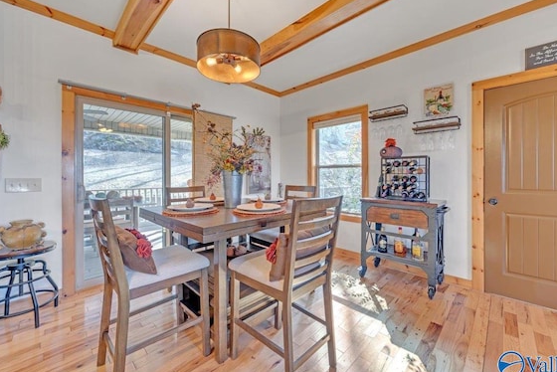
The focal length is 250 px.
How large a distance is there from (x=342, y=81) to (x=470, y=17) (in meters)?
1.55

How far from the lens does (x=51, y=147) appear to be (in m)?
2.33

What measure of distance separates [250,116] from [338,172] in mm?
1667

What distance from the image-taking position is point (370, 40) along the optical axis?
270cm

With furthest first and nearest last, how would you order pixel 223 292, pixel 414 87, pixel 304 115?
pixel 304 115
pixel 414 87
pixel 223 292

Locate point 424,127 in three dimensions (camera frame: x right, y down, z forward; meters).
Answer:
(1.62, -0.65, 2.69)

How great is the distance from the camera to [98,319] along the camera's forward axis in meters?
2.07

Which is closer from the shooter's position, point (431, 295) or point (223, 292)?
point (223, 292)

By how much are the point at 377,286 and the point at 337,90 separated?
2665 millimetres

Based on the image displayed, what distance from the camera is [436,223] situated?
2.37 metres

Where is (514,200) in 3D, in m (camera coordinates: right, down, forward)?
(2.20, 0.13, 2.28)

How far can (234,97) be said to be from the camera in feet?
12.3

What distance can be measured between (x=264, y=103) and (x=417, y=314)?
352cm

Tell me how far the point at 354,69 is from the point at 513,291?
119 inches

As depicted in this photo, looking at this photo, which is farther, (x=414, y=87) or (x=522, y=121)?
(x=414, y=87)

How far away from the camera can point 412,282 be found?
267 cm

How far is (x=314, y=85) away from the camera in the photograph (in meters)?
3.87

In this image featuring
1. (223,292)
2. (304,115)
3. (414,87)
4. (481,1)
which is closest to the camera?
(223,292)

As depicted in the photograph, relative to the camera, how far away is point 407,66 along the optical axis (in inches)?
113

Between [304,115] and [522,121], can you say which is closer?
[522,121]

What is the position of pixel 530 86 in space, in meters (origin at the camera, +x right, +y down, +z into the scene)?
(2.26, -0.90, 2.14)

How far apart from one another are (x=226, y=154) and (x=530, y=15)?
2.93 metres

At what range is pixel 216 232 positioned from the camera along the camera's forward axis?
4.28 ft
